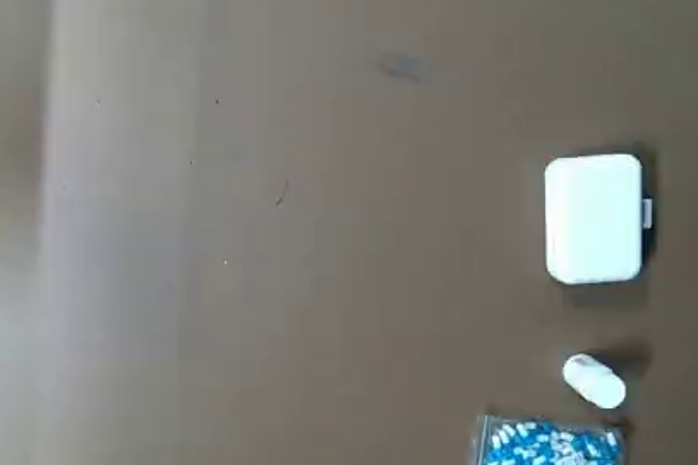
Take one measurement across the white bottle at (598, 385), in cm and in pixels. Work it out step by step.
Actual span ≈ 5.7 cm
Endpoints: (570, 357), (617, 404)
Apparent span = √((617 - 570)² + (404 - 357)²) = 66 px
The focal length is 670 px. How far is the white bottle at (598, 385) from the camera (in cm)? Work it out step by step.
Depth = focal length · actual span / apparent span = 670 · 5.7 / 66 = 57.9 cm
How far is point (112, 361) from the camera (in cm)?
60.7
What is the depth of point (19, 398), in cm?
61.2
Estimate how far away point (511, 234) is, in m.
0.592
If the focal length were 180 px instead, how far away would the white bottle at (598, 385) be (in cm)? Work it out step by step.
Depth = focal length · actual span / apparent span = 180 · 5.7 / 66 = 15.5 cm
